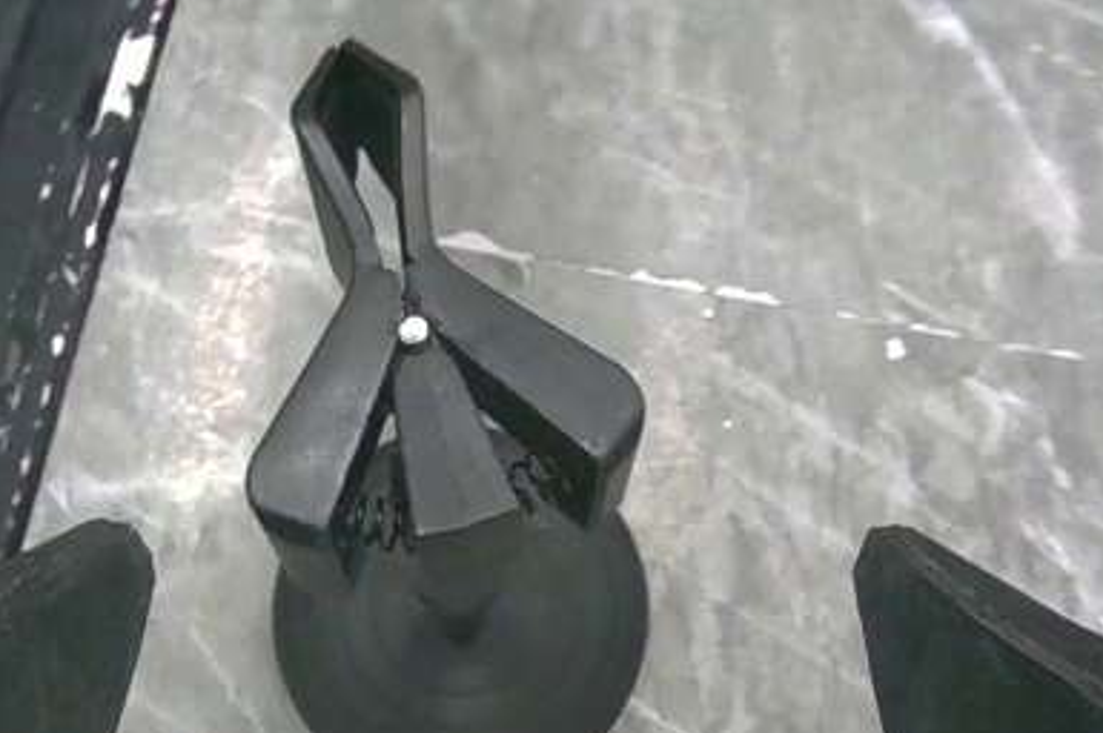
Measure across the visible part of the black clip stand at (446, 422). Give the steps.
Physical span ≈ 4.7 cm
Endpoints: (272, 425), (642, 420)
Span in pixels = √((642 − 272)² + (425 − 420)²) = 370 px
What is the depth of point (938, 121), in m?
0.423
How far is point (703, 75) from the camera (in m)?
0.423
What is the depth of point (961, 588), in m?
0.119
